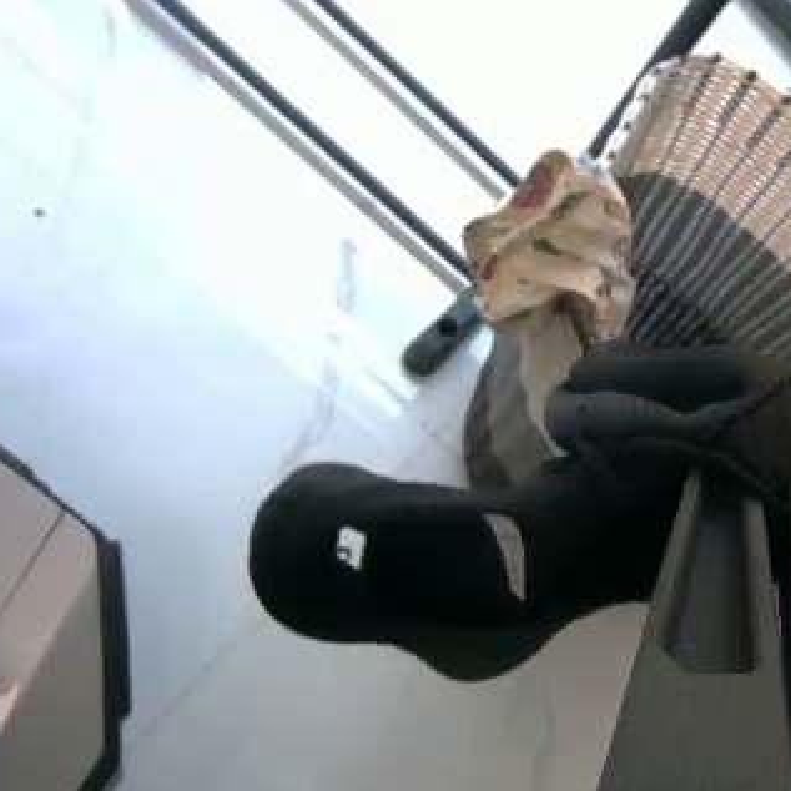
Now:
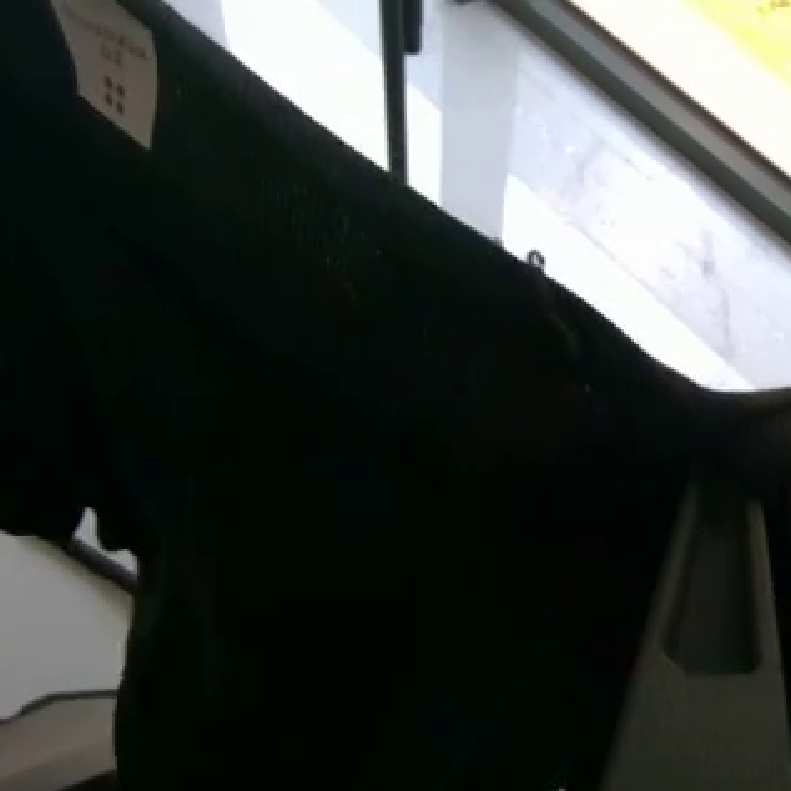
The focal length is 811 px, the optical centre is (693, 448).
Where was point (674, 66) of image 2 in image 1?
out of view
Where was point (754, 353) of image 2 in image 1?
out of view
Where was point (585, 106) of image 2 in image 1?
out of view
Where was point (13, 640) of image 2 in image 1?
out of view
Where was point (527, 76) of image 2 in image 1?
out of view
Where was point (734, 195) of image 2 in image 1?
out of view
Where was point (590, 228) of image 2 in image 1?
out of view
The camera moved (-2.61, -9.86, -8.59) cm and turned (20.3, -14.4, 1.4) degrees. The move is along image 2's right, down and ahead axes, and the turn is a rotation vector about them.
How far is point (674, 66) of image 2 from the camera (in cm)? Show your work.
Same point in image 1: out of view, so can't triangulate
Depth by eye ≈ 161.1 cm
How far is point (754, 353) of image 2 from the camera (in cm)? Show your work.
Same point in image 1: out of view, so can't triangulate
Depth by eye ≈ 142.2 cm
